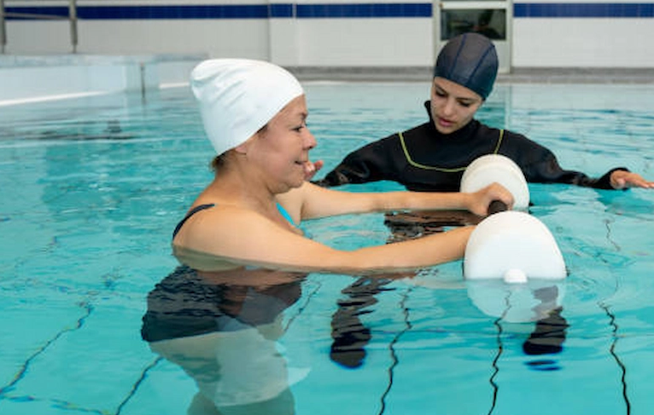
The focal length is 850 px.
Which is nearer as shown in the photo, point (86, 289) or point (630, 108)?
point (86, 289)

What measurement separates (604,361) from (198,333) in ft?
3.70

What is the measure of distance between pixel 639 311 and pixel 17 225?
3.08 meters

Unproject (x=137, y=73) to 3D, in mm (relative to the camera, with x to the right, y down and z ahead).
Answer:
(-3282, -2318, 14813)

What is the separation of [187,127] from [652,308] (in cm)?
697

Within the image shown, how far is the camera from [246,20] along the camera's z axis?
19.3m

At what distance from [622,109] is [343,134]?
4192 millimetres

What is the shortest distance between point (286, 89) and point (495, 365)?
41.5 inches

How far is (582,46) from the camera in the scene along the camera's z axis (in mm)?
17830

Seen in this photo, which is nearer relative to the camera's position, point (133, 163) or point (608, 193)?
point (608, 193)

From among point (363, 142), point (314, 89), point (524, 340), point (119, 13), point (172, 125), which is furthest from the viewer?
point (119, 13)

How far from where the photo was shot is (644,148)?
23.4 ft

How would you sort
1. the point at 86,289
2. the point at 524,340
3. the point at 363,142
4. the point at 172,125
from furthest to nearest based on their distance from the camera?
1. the point at 172,125
2. the point at 363,142
3. the point at 86,289
4. the point at 524,340

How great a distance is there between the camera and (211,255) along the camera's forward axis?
2.67 metres

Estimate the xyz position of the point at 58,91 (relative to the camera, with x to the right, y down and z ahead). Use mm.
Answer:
(-4080, -1766, 13065)

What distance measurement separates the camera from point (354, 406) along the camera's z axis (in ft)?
6.84

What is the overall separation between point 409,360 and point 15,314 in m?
1.40

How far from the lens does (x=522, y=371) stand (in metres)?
2.22

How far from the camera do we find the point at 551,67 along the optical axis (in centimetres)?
1805

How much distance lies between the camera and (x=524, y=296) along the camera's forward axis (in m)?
2.62

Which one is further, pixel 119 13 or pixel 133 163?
pixel 119 13

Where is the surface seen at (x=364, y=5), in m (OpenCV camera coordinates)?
(0.81, -4.43, 18.57)

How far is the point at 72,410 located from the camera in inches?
83.1
